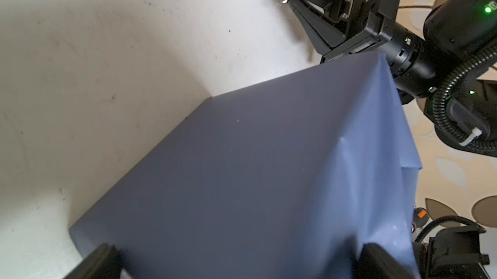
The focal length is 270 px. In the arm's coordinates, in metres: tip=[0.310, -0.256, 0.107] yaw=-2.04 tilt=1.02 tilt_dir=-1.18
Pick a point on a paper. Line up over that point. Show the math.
Paper: at (251, 178)
Going straight down, the gripper lands at: (237, 261)
Gap right in the image ≈ 0.003 m
Gap up in the image ≈ 0.026 m
Image right, in the arm's axes = (cos(yaw), sin(yaw)) = (cos(-2.04), sin(-2.04)) = (-0.452, -0.892)
Image up, in the arm's axes = (-sin(yaw), cos(yaw)) = (0.892, -0.452)
Move = gap right × image right + gap up × image up = 0.003 × (-0.452, -0.892) + 0.026 × (0.892, -0.452) = (0.022, -0.014) m
Goal = tip + move = (0.310, -0.256) + (0.022, -0.014) = (0.332, -0.270) m
Length of the move = √(0.022² + (-0.014)²) = 0.026 m
Lined up before the move (within 0.02 m)? 0.026 ≥ 0.02, so no
